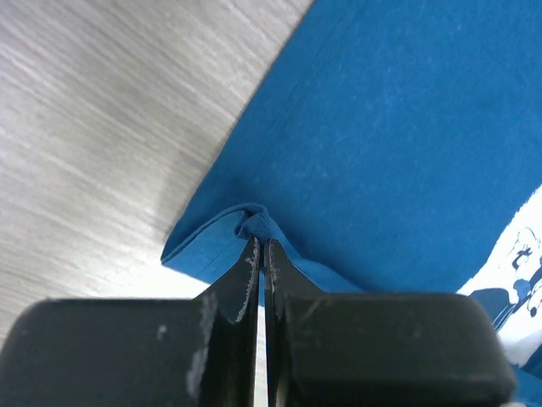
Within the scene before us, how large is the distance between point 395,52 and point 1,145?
23.8 cm

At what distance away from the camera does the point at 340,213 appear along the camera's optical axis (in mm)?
246

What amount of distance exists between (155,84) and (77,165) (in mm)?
63

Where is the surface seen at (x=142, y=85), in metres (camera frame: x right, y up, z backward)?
(-0.070, 0.065, -0.180)

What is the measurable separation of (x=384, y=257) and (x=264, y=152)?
0.446 feet

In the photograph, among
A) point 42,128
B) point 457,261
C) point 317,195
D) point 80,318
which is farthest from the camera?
point 457,261

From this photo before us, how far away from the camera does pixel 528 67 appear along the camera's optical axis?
255 mm

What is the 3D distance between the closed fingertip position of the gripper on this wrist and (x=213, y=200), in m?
0.076

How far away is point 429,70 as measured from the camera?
0.755ft

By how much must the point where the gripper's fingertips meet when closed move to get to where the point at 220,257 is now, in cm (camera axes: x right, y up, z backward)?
(-3.1, -1.7, -7.4)

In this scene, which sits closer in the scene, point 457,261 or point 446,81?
point 446,81

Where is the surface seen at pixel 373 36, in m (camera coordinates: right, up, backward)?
(0.065, 0.107, -0.211)

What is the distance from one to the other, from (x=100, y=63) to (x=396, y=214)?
0.732 feet

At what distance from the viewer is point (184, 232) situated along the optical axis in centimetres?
21.4

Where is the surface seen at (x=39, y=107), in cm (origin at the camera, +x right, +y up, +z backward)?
(-12.0, 5.0, -16.9)

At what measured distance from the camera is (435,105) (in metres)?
0.241

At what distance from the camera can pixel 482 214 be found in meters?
0.290

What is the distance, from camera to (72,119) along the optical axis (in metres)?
0.175

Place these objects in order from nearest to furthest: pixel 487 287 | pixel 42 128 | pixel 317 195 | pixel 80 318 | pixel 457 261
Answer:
pixel 80 318 → pixel 42 128 → pixel 317 195 → pixel 457 261 → pixel 487 287

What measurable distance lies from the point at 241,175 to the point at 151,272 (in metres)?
0.087

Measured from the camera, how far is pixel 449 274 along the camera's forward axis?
30.1 centimetres

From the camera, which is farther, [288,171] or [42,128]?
[288,171]

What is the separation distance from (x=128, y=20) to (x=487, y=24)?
0.237 meters

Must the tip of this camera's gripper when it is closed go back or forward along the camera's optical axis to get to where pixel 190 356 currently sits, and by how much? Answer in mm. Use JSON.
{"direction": "back", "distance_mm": 117}

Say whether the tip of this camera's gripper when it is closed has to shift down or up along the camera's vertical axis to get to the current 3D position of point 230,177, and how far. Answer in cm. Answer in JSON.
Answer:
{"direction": "up", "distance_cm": 3.6}

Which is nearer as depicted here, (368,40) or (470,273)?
(368,40)

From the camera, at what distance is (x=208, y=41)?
0.183 m
